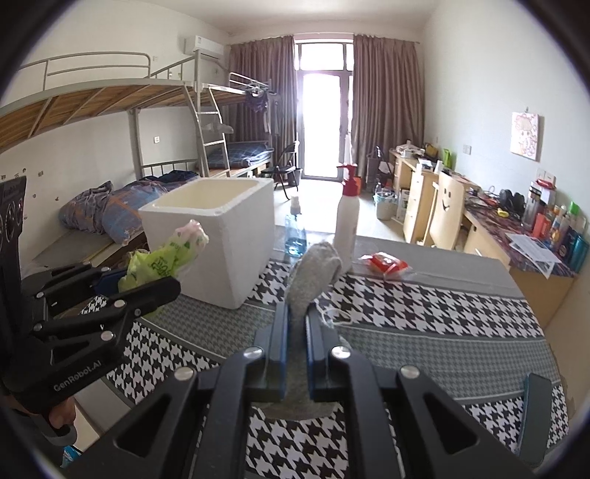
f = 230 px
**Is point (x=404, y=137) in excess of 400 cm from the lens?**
No

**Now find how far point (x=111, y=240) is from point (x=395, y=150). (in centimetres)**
341.7

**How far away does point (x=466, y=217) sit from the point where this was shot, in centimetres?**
84.9

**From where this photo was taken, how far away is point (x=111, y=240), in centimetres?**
108.5

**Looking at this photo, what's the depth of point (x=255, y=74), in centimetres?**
294.2

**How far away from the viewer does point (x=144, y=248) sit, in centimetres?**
156.6

